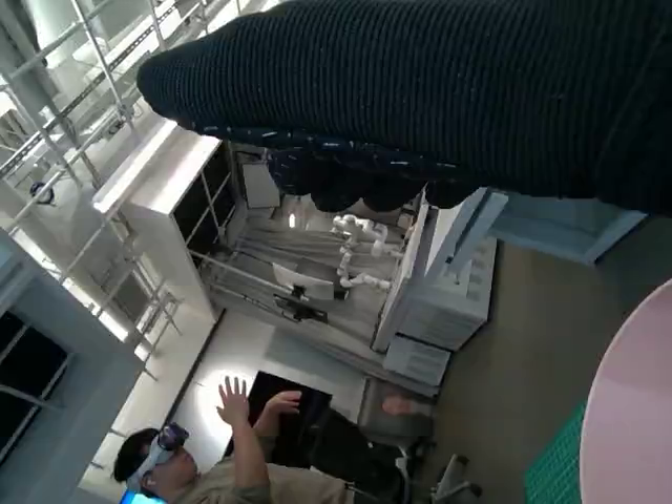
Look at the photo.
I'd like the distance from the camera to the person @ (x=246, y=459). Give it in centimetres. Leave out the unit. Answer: 114.4
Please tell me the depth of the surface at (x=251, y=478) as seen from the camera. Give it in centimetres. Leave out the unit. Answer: 112.6
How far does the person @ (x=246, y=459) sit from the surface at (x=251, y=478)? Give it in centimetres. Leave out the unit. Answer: 4.9
